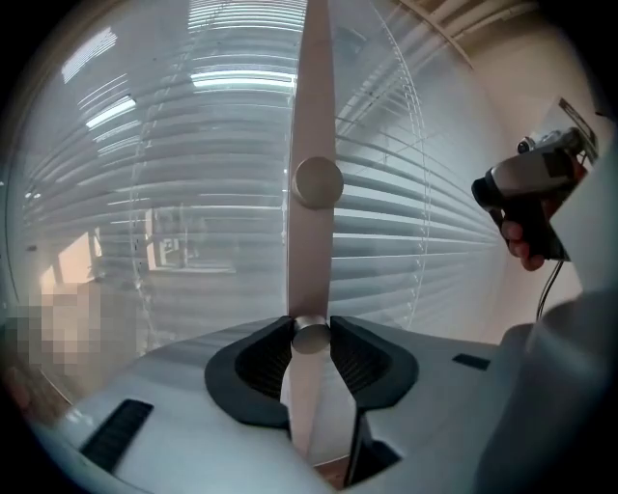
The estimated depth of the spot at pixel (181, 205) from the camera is 0.105 m.
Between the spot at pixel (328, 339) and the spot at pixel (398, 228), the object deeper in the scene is the spot at pixel (398, 228).
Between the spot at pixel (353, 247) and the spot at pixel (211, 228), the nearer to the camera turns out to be the spot at pixel (211, 228).
